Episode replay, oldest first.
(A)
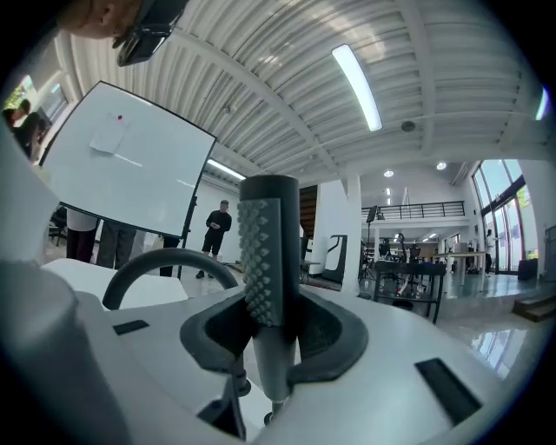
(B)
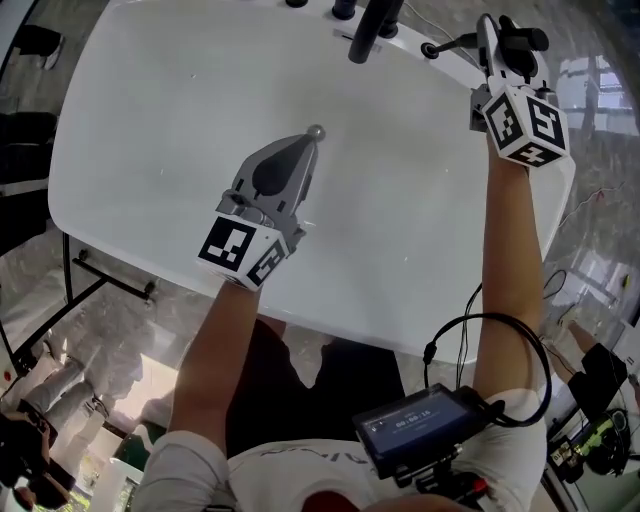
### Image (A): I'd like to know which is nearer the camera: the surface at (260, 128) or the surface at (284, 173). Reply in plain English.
I'd say the surface at (260, 128).

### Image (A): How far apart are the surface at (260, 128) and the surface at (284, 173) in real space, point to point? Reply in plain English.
Roughly 1.62 metres.

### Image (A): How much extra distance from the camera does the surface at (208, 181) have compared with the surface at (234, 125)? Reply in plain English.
It's 1.76 metres farther away.

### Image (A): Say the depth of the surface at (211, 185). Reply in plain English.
About 4.09 metres.

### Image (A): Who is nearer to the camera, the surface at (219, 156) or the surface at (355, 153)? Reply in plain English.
The surface at (355, 153) is nearer.

